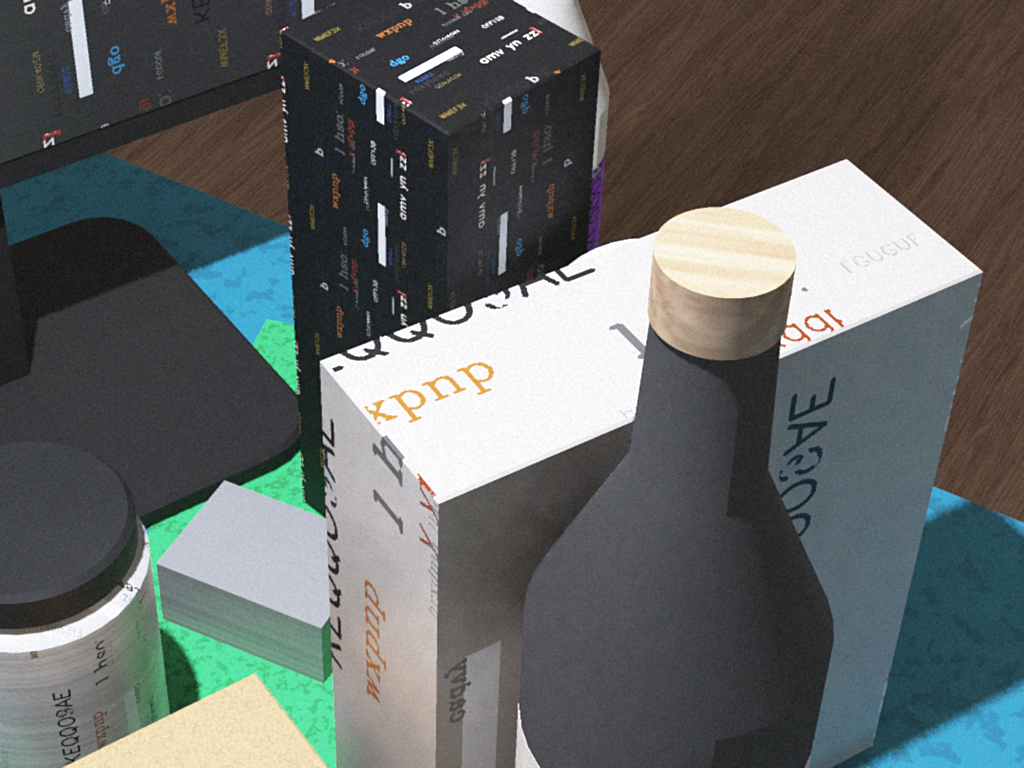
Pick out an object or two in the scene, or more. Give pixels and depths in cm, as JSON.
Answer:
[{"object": "bottle", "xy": [686, 543], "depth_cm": 48.0}]

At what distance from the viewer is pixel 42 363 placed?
845 millimetres

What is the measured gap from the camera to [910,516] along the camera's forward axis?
64.8 cm

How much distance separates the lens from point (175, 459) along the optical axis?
808mm

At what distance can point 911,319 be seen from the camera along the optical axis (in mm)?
583

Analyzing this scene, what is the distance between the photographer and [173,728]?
63.2 cm

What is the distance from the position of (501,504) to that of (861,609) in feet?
0.592

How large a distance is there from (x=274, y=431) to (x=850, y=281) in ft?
0.998

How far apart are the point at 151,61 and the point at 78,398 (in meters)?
0.140

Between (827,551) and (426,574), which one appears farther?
(827,551)

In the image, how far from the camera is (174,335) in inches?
33.84

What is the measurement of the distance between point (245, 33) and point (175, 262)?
136 millimetres

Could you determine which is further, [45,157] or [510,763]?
[45,157]

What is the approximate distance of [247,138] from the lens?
243.6 cm

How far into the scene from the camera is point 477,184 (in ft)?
2.136

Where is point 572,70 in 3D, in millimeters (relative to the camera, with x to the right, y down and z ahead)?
(19, -96, 658)

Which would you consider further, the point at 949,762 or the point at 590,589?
the point at 949,762

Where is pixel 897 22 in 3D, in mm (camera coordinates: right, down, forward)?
(478, -449, 2656)
